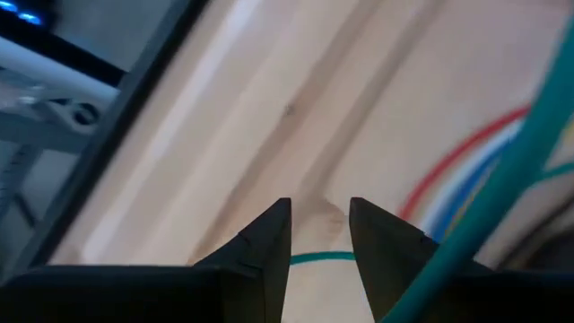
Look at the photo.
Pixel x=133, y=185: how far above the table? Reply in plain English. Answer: Its height is 0.0 cm.
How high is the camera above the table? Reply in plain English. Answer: The camera is at 19.6 cm.
